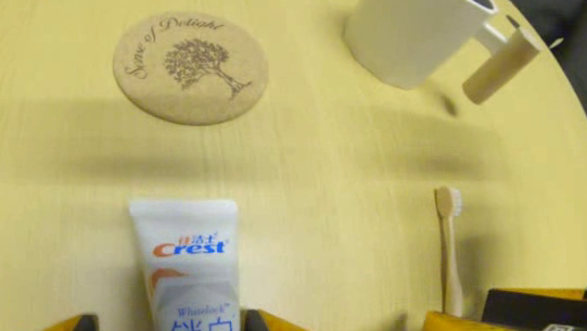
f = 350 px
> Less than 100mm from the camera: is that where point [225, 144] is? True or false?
False.
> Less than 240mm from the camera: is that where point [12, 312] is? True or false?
True.
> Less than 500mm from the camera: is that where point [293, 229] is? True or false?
True.
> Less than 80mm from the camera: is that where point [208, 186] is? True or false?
False.
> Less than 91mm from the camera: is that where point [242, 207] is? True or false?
False.
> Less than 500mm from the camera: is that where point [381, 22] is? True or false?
True.
